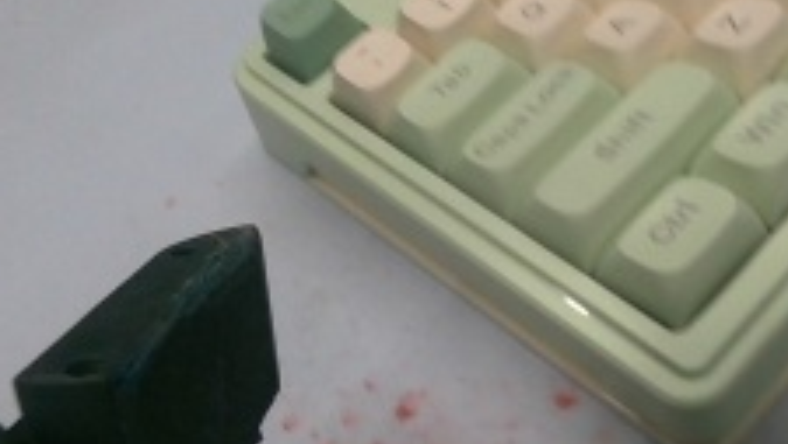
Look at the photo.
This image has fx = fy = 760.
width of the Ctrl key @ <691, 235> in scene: 0.9 inches.
